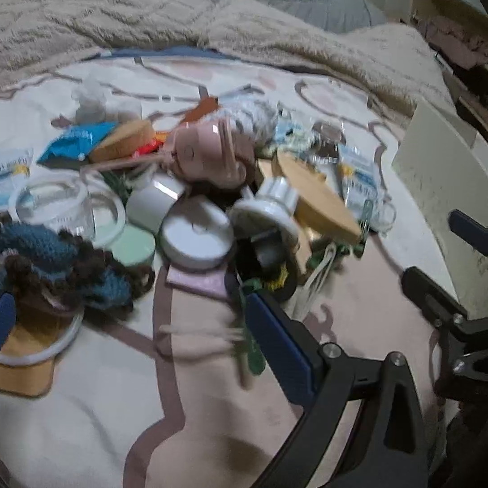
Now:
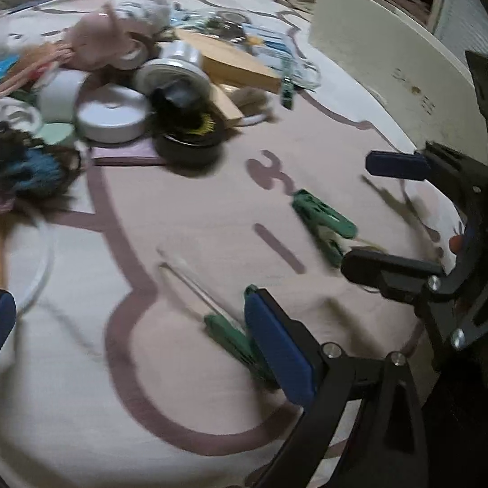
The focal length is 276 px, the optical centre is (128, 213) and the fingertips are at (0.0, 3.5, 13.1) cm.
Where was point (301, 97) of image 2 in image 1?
[372, 244]
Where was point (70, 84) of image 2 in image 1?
[163, 200]
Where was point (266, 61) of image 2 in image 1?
[353, 199]
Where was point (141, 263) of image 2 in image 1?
[180, 396]
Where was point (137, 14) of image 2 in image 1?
[246, 125]
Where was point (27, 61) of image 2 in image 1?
[122, 146]
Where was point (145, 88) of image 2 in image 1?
[235, 222]
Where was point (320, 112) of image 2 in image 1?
[385, 264]
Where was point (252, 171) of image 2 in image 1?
[306, 326]
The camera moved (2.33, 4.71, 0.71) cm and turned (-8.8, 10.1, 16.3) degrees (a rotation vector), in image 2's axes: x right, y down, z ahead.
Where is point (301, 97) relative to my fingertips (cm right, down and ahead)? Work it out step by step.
Same point in image 1: (372, 244)
Lens distortion: too large to triangulate
Estimated depth ≈ 20.4 cm
Right of the camera ≈ 16.2 cm
Down from the camera ≈ -10.9 cm
From the fingertips = (right, down, depth) − fingertips = (16.2, -10.9, 20.4) − (0.0, 3.5, 13.1) = (16.2, -14.4, 7.3) cm
Between the fingers? no
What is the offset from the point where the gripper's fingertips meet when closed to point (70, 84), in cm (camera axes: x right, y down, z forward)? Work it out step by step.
Same point in image 1: (163, 200)
Lens distortion: too large to triangulate
Estimated depth ≈ 16.8 cm
Right of the camera ≈ -3.9 cm
Down from the camera ≈ -8.7 cm
From the fingertips = (right, down, depth) − fingertips = (-3.9, -8.7, 16.8) − (0.0, 3.5, 13.1) = (-3.9, -12.2, 3.7) cm
Between the fingers? no
